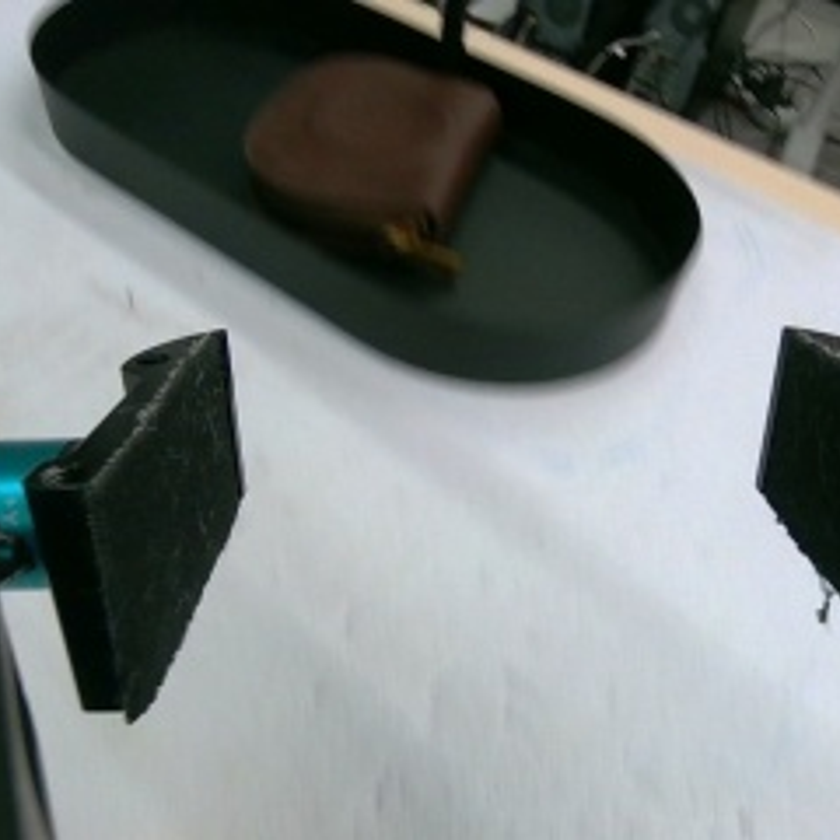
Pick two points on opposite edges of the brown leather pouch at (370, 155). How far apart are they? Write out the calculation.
Actual size ≈ 8.7 cm
Opposite edges: (250, 122), (469, 182)
Size in pixels = √((469 - 250)² + (182 - 122)²) = 227 px
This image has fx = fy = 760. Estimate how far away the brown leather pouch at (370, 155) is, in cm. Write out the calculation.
Distance from the camera = focal length × actual size / size in pixels = 760 × 8.7 / 227 = 29.1 cm
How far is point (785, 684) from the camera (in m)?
0.199
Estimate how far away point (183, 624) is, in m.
0.093
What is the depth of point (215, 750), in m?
0.172
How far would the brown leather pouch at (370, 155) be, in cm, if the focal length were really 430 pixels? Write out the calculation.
Distance from the camera = focal length × actual size / size in pixels = 430 × 8.7 / 227 = 16.5 cm
